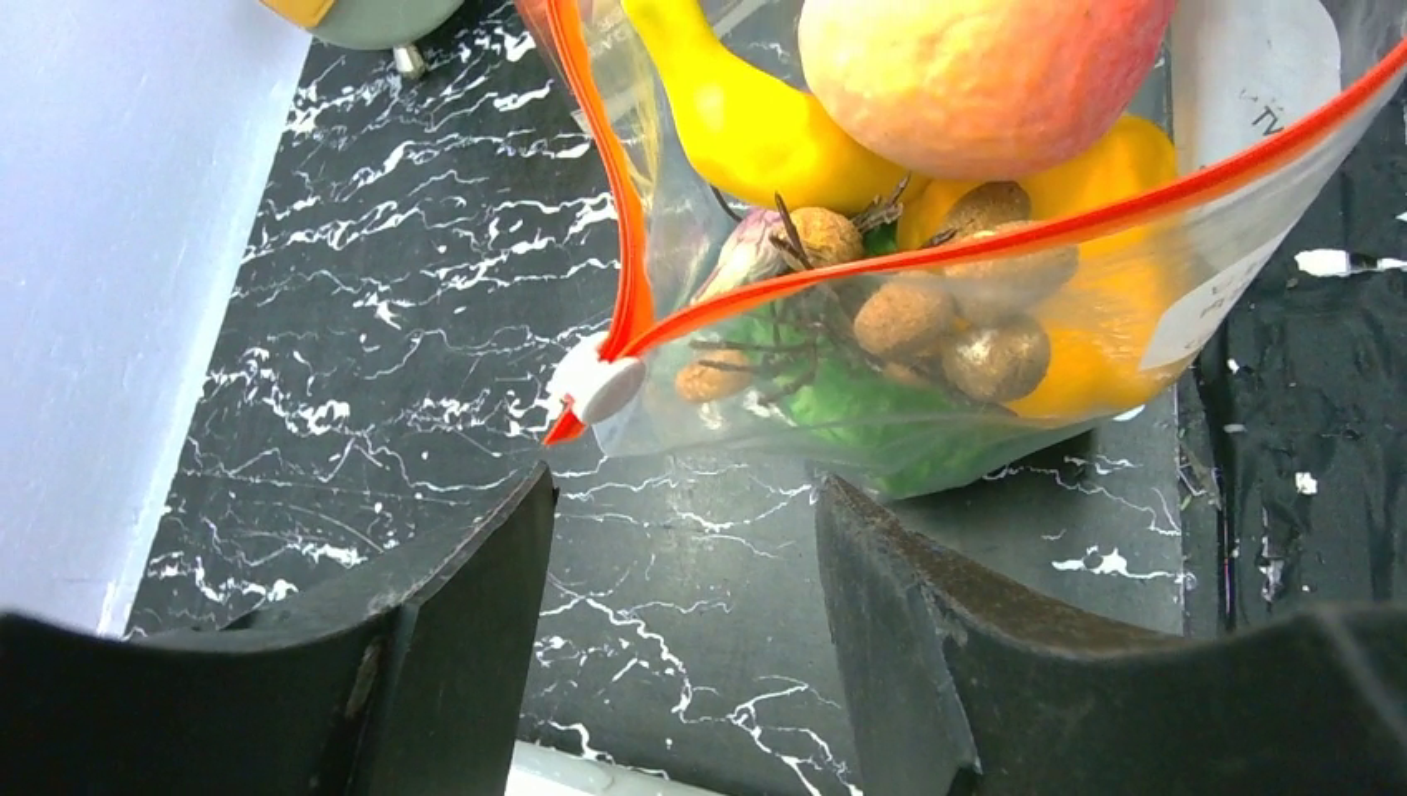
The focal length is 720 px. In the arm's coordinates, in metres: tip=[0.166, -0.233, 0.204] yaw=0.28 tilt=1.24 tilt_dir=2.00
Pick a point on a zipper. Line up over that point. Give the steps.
Zipper: at (1062, 236)
Going straight down, the gripper lands at: (870, 582)
Gap right in the image ≈ 0.077 m
Gap up in the image ≈ 0.036 m
Image right, in the arm's axes = (cos(yaw), sin(yaw)) = (cos(0.28), sin(0.28)) = (0.961, 0.276)
Image up, in the arm's axes = (-sin(yaw), cos(yaw)) = (-0.276, 0.961)
Move = gap right × image right + gap up × image up = 0.077 × (0.961, 0.276) + 0.036 × (-0.276, 0.961) = (0.064, 0.056) m
Goal = tip + move = (0.166, -0.233) + (0.064, 0.056) = (0.230, -0.177) m
Length of the move = √(0.064² + 0.056²) = 0.085 m
Lined up to begin with (within 0.02 m)? 0.085 ≥ 0.02, so no
